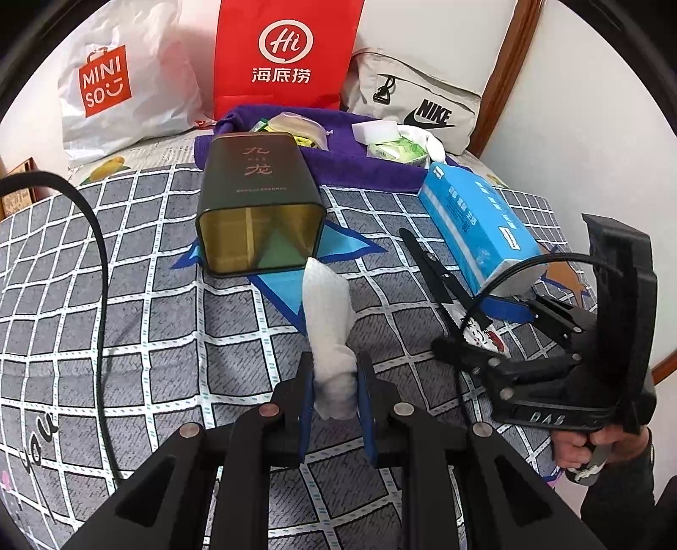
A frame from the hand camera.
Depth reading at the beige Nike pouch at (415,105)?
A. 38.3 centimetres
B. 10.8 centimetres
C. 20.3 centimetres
A
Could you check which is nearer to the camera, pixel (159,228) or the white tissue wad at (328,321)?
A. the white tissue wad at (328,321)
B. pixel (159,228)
A
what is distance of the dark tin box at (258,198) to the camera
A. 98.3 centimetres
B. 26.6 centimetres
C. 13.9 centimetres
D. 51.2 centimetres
C
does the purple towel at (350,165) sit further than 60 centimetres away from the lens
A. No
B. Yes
A
